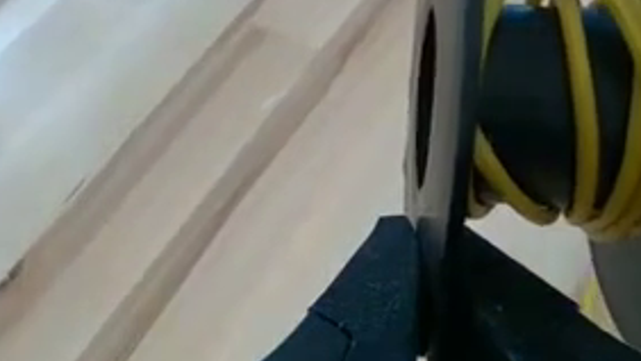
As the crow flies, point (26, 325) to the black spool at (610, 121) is 20.1 cm.
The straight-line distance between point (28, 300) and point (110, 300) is 2.9 cm.
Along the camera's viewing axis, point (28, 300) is 24.7 cm out.
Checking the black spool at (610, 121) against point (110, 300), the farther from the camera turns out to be point (110, 300).
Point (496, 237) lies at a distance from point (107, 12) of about 19.8 cm.
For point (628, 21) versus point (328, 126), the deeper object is point (328, 126).
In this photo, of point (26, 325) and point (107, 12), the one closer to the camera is point (26, 325).
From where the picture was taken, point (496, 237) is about 23.3 cm away.
